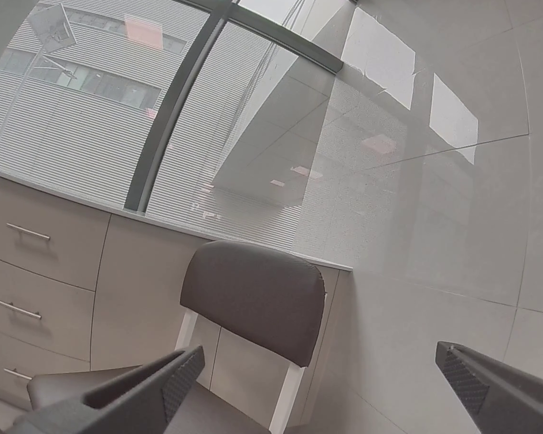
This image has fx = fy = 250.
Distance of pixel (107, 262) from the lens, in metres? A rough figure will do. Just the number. 0.62
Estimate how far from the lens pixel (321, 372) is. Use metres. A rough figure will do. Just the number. 0.84
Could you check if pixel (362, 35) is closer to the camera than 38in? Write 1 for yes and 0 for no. 0
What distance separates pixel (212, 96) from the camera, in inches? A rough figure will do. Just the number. 47
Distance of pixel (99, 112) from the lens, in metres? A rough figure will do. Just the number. 0.98
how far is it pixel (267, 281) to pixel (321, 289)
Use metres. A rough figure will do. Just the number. 0.12
